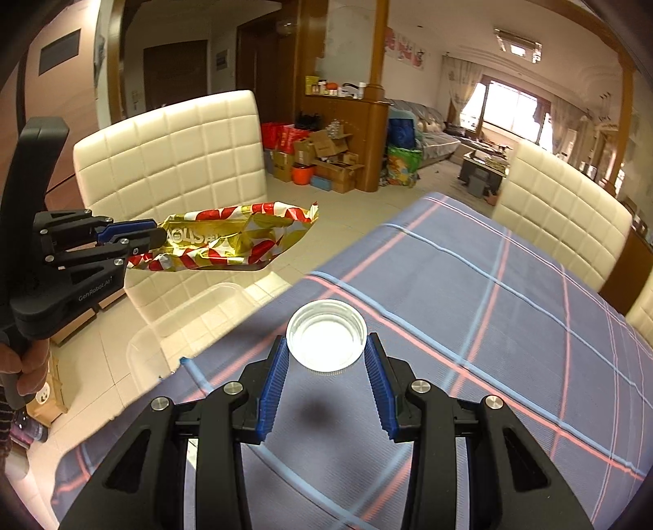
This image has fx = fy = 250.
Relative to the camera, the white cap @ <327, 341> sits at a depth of 0.128 meters.
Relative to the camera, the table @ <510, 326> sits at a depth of 0.240 meters.
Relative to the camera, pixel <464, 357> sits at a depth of 0.212 meters.
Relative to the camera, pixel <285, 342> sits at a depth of 0.115 meters.
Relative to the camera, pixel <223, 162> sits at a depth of 0.443 meters.
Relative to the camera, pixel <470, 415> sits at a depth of 0.063 meters.
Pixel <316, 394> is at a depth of 0.185 meters.
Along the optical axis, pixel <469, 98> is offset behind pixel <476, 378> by 3.546 meters.
